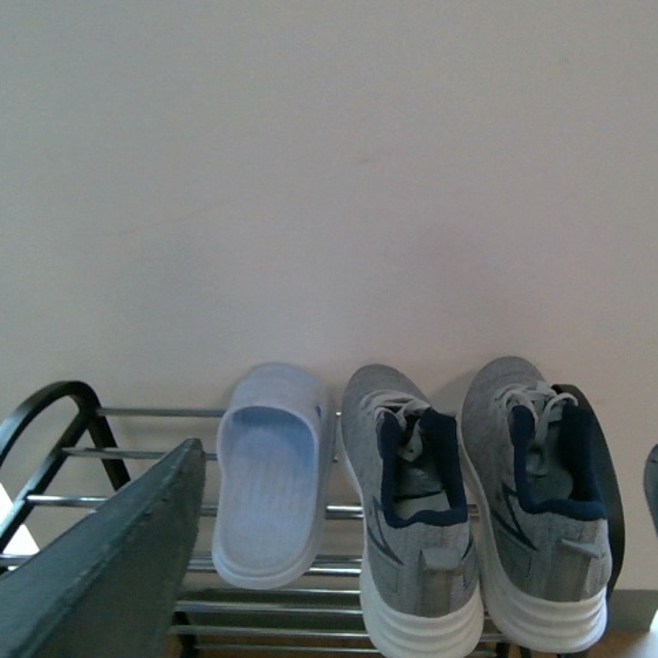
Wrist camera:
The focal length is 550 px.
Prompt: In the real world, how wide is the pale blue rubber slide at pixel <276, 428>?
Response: Just about 85 mm.

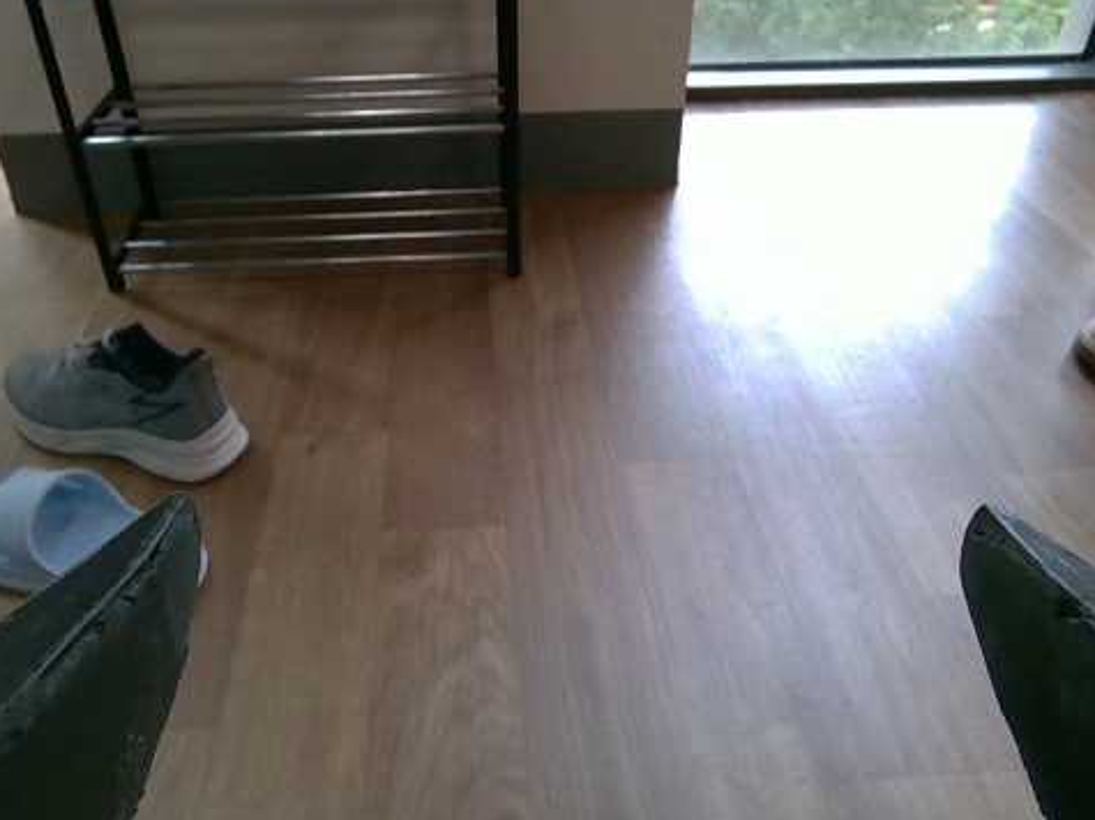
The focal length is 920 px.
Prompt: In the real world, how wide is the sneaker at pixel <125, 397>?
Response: Just about 116 mm.

